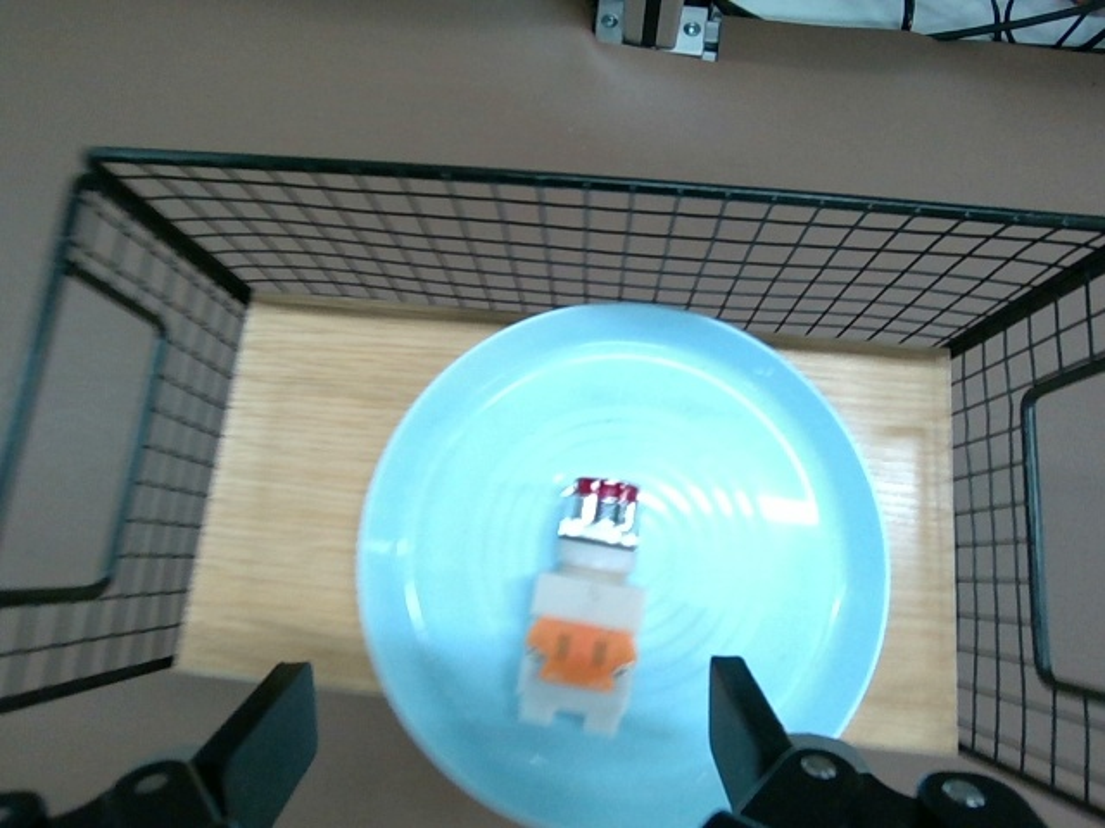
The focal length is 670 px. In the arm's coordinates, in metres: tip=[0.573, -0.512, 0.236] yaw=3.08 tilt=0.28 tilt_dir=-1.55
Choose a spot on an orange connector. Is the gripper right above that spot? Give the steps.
Orange connector: at (587, 623)
Spot straight below the gripper: (530, 645)
Error right in the image ~ 0.019 m
Error up in the image ~ 0.007 m
Image right, in the arm's axes = (cos(yaw), sin(yaw)) = (cos(3.08), sin(3.08)) = (-0.998, 0.062)
Image up, in the arm's axes = (-sin(yaw), cos(yaw)) = (-0.062, -0.998)
Move = error right * image right + error up * image up = 0.019 * (-0.998, 0.062) + 0.007 * (-0.062, -0.998) = (-0.019, -0.006) m
Goal = tip + move = (0.573, -0.512) + (-0.019, -0.006) = (0.554, -0.518) m
Length of the move = sqrt((-0.019)**2 + (-0.006)**2) = 0.01992 m
Lined up (within 0.02 m)? 0.01992 < 0.02, so yes
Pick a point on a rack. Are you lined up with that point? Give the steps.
Rack: at (313, 468)
Spot straight below the gripper: (530, 645)
Error right in the image ~ -0.088 m
Error up in the image ~ 0.063 m
Image right, in the arm's axes = (cos(yaw), sin(yaw)) = (cos(3.08), sin(3.08)) = (-0.998, 0.062)
Image up, in the arm's axes = (-sin(yaw), cos(yaw)) = (-0.062, -0.998)
Move = error right * image right + error up * image up = -0.088 * (-0.998, 0.062) + 0.063 * (-0.062, -0.998) = (0.084, -0.068) m
Goal = tip + move = (0.573, -0.512) + (0.084, -0.068) = (0.657, -0.580) m
Length of the move = sqrt(0.084**2 + (-0.068)**2) = 0.108 m
Lined up (within 0.02 m)? 0.108 >= 0.02, so no
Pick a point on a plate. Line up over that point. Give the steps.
Plate: at (758, 570)
Spot straight below the gripper: (530, 645)
Error right in the image ~ 0.082 m
Error up in the image ~ 0.022 m
Image right, in the arm's axes = (cos(yaw), sin(yaw)) = (cos(3.08), sin(3.08)) = (-0.998, 0.062)
Image up, in the arm's axes = (-sin(yaw), cos(yaw)) = (-0.062, -0.998)
Move = error right * image right + error up * image up = 0.082 * (-0.998, 0.062) + 0.022 * (-0.062, -0.998) = (-0.083, -0.017) m
Goal = tip + move = (0.573, -0.512) + (-0.083, -0.017) = (0.490, -0.529) m
Length of the move = sqrt((-0.083)**2 + (-0.017)**2) = 0.085 m
Lined up already (within 0.02 m)? 0.085 >= 0.02, so no
